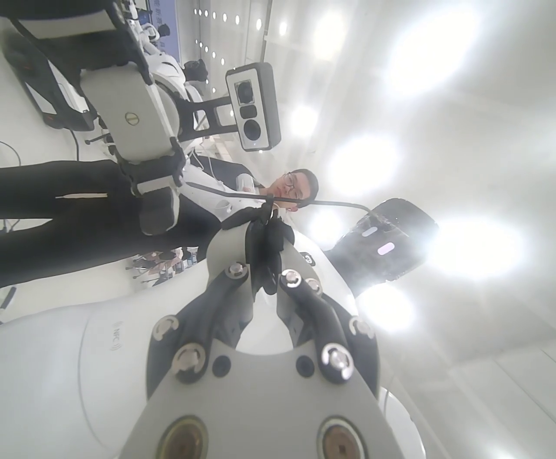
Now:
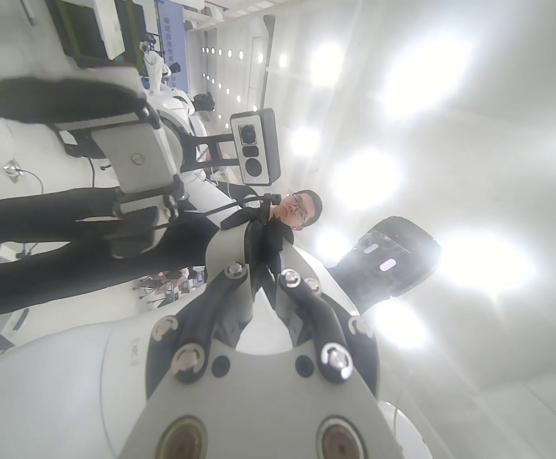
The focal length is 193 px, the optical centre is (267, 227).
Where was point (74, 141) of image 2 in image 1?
[53, 110]
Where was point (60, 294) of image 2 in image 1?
[43, 273]
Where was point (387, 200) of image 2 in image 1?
[383, 185]
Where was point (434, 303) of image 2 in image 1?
[420, 286]
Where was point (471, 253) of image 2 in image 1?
[460, 239]
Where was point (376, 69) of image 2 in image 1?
[382, 42]
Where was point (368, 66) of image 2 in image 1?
[374, 39]
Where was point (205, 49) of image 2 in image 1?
[197, 11]
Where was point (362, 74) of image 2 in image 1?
[366, 48]
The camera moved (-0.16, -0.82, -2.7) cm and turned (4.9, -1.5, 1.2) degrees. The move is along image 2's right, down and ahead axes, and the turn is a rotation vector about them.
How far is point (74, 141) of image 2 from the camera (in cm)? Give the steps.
In image 1: (53, 110)
Lens distortion: small
With the camera's turn undone = (53, 110) rotated by (-4.9, 1.5, -1.2) degrees = (71, 138)
Shift in x = 71 - 74 = -3 px, too small to triangulate
Depth by eye ~ 192.4 cm
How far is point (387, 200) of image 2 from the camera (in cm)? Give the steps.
In image 1: (383, 185)
Lens distortion: small
With the camera's turn undone = (383, 185) rotated by (-4.9, 1.5, -1.2) degrees = (387, 199)
Shift in y = 199 - 200 = -1 px, too small to triangulate
Depth by eye ~ 396.3 cm
